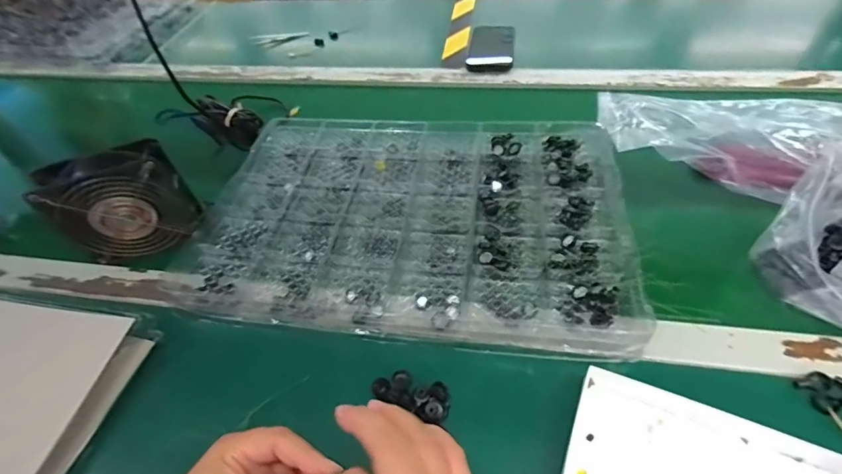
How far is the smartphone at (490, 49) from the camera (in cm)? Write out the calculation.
Edge pixels: (468, 50), (514, 49)
True size parallel to the image plane: about 7.7 cm
Apparent size = sqrt((514 - 468)^2 + (50 - 49)^2) = 46 px
Focal length: about 440 px
Distance from the camera = focal length * true size / apparent size = 440 * 7.7 / 46 = 73.7 cm
